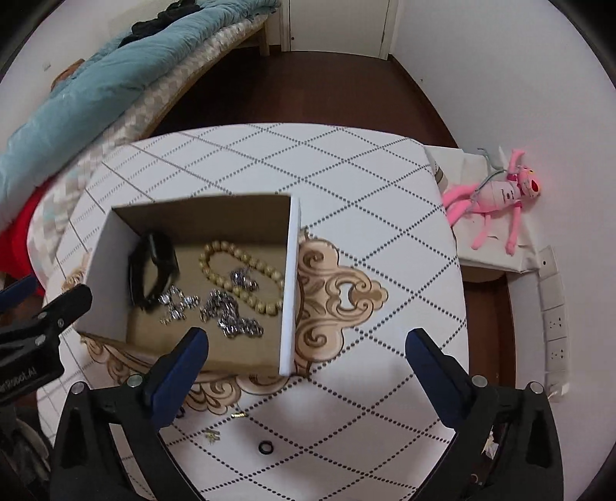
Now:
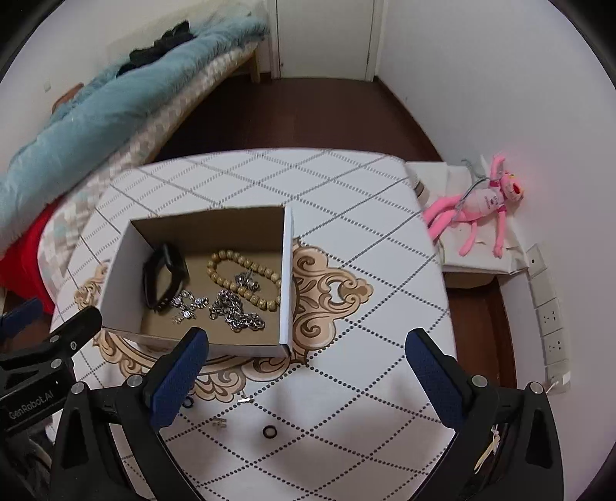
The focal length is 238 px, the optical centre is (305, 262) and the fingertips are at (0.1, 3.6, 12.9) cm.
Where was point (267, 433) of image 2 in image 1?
[263, 448]
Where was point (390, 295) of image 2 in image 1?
[406, 302]
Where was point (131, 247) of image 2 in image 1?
[114, 236]
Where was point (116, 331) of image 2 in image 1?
[96, 337]
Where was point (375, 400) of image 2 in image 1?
[381, 419]
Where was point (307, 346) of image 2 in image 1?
[311, 358]
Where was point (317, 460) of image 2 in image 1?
[314, 476]
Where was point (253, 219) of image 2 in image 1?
[254, 207]
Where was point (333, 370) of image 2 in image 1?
[338, 385]
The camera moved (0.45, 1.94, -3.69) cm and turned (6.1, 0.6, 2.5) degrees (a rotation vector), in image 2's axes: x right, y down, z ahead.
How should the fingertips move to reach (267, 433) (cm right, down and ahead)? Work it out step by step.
Match in image 1: (263, 448)
Lens distortion: too large to triangulate
Depth: about 17.1 cm
Right of the camera: about -3.4 cm
Down from the camera: about 15.3 cm
From the fingertips = (right, down, depth) - fingertips = (-3.4, 15.3, 17.1) - (0.1, 3.6, 12.9) = (-3.5, 11.7, 4.2) cm
Would closing now pinch that exact spot? no
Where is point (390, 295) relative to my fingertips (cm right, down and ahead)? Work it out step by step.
Match in image 1: (406, 302)
Lens distortion: small
Corrected for the turn = (406, 302) rotated by (-6.1, -0.6, -2.5) degrees = (408, 324)
Disparity in y = 324 - 295 = 29 px
Pixels from centre = 324 - 262 = 62 px
Depth = (focal length * move down - pixels from centre * move ahead) / disparity = (238 * 1.94 - 62 * (-3.69)) / 29 = (461.72 - (-228.78)) / 29 = 690.5 / 29 = 23.8 cm
Right of the camera: about 8.9 cm
Down from the camera: about 3.5 cm
From the fingertips = (right, down, depth) - fingertips = (8.9, 3.5, 23.8) - (0.1, 3.6, 12.9) = (8.8, -0.1, 10.9) cm
Would closing now pinch that exact spot? no
